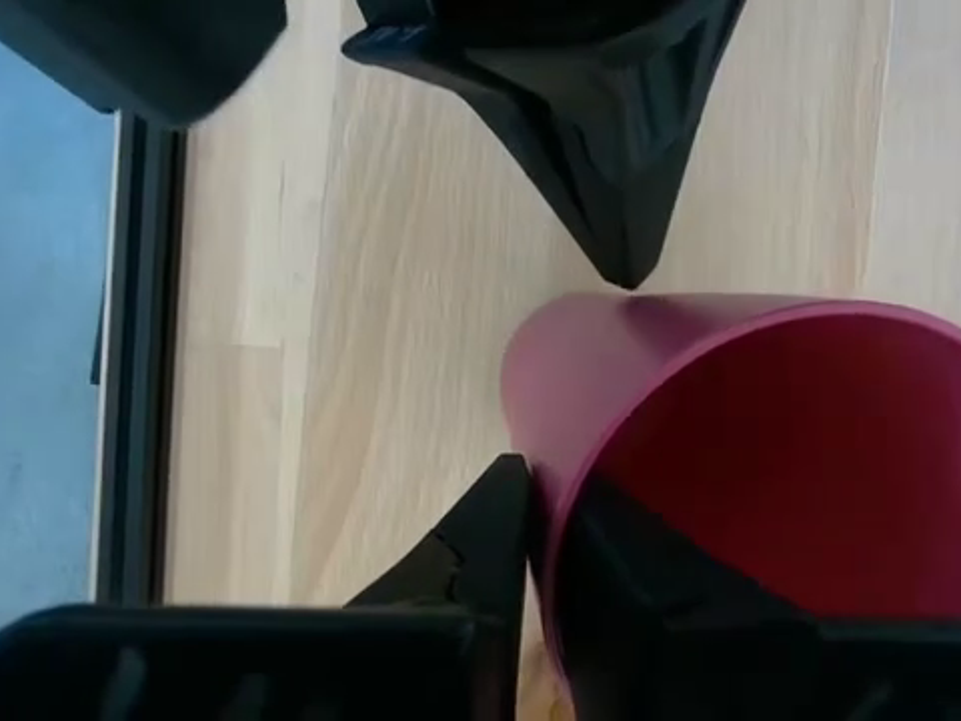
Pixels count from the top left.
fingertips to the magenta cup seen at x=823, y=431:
6.7 cm
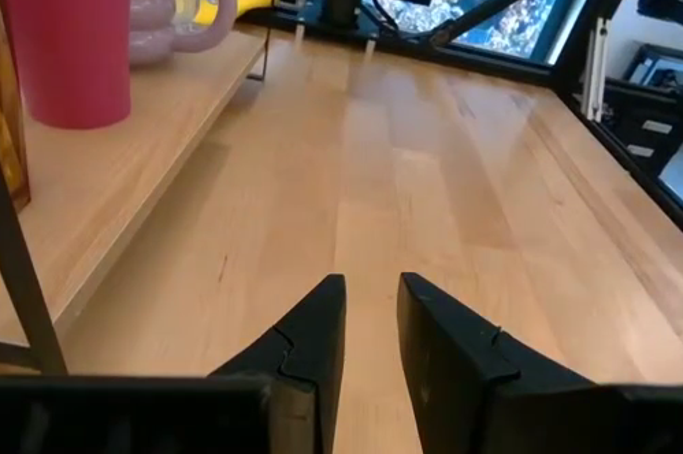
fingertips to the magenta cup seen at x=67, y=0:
23.9 cm
